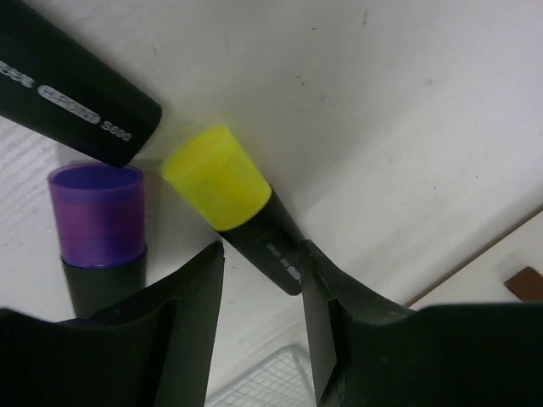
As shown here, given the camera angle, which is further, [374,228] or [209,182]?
[374,228]

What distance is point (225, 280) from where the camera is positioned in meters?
0.165

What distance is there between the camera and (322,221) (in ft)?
0.547

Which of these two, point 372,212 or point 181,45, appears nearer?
point 181,45

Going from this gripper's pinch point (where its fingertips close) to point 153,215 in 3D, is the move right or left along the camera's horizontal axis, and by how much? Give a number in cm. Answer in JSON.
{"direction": "left", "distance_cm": 4.0}

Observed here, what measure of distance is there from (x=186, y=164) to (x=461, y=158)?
15.0 centimetres

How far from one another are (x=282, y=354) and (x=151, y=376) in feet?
0.627

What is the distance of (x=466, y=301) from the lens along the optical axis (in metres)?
0.245

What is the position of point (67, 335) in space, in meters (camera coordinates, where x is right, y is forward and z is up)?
(-0.026, 0.041, -0.016)

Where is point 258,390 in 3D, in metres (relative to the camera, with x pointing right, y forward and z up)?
(-0.011, 0.256, -0.142)

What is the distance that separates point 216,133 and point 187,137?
1.1cm

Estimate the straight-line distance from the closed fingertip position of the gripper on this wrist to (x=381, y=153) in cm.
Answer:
7.0

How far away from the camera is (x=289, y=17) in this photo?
0.334 ft

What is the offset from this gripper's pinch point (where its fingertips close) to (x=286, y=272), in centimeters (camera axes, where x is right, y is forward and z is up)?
(1.1, 0.2, -1.1)

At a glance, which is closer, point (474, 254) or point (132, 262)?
point (132, 262)

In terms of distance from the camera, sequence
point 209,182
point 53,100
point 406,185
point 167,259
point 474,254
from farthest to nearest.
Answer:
point 474,254, point 406,185, point 167,259, point 209,182, point 53,100

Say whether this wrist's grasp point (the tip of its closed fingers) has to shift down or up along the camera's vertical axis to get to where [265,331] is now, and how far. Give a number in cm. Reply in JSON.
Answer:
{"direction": "down", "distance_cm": 6.0}

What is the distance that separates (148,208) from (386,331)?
0.102 meters

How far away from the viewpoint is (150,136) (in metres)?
0.097

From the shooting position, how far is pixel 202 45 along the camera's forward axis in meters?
0.097

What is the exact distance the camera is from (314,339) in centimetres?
9.9

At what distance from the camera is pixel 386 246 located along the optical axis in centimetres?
20.4

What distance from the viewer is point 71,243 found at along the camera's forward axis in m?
0.103

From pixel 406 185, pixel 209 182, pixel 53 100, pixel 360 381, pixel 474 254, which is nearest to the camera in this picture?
pixel 360 381

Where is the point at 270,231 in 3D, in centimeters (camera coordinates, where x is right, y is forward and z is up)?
(-0.1, 13.0, -1.0)

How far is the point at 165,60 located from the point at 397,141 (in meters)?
0.105

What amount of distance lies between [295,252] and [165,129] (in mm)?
74
